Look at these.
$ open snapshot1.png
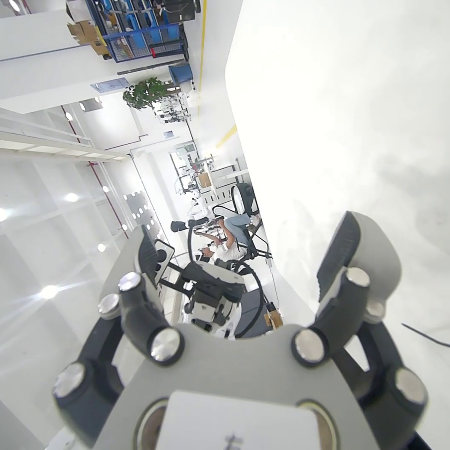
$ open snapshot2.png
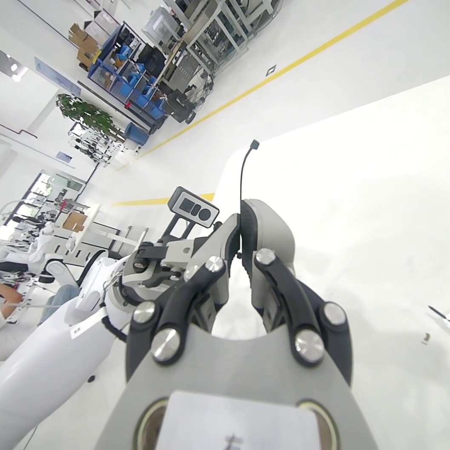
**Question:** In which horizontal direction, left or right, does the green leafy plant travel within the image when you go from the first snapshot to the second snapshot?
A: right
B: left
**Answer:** B

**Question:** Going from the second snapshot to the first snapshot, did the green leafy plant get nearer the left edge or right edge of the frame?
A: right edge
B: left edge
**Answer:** A

